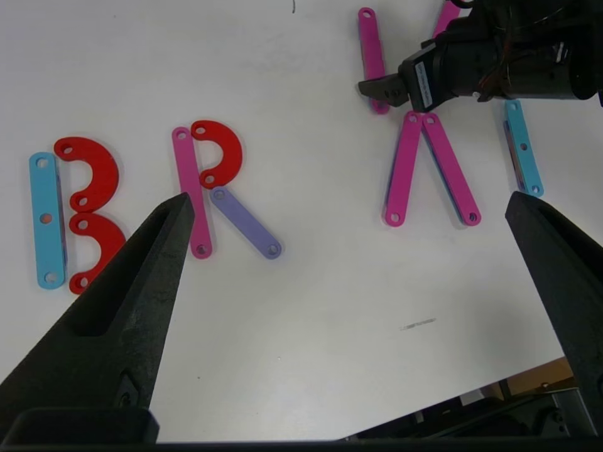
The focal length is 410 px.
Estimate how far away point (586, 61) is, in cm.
26.9
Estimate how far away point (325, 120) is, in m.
0.427
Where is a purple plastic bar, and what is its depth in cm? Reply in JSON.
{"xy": [180, 135], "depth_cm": 39.2}
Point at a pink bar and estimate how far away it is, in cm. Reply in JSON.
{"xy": [456, 186], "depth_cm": 42.7}
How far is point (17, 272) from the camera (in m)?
0.338
